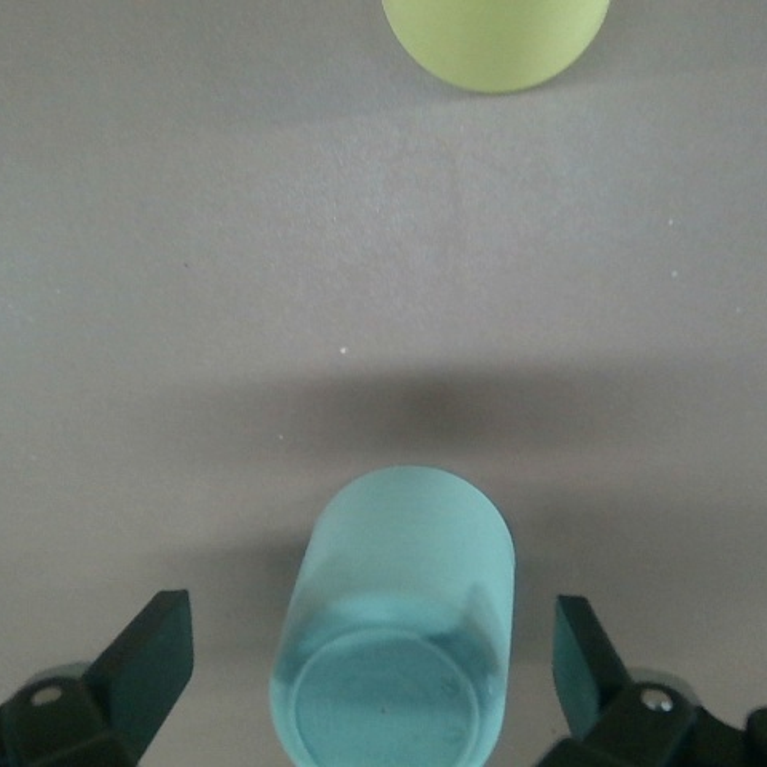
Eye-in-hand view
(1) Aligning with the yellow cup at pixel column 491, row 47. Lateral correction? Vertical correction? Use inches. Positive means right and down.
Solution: [+1.3, -6.1]
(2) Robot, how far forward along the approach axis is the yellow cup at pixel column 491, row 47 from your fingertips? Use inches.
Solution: 1.3
